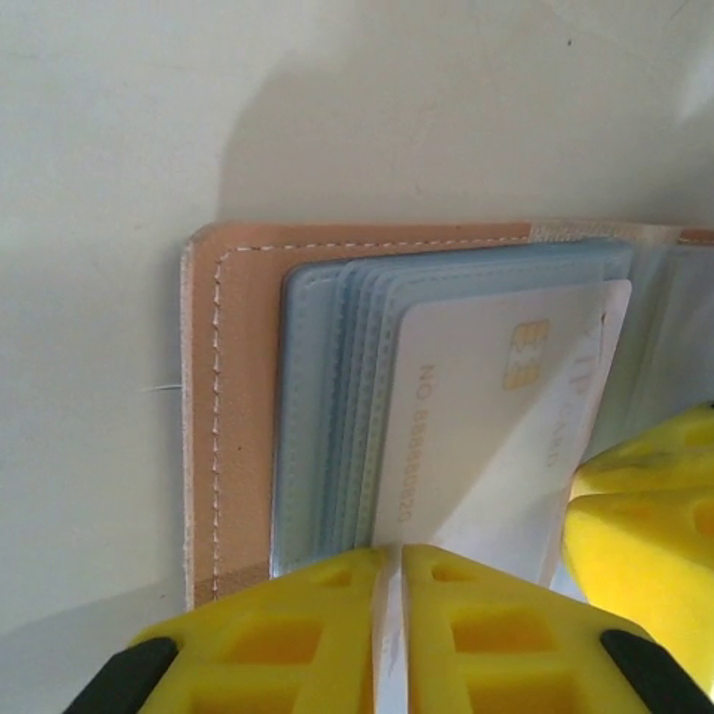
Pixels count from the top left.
To get the tool pointing straight at the gold chip @ <522, 371>, which way do I go and by how much? I need it in cm.
Answer:
2.2 right, then 2.9 up
Along the approach axis only, how far from the fingertips to the gold chip @ <522, 371>? I need it in cm. Number only.
Answer:
1.5
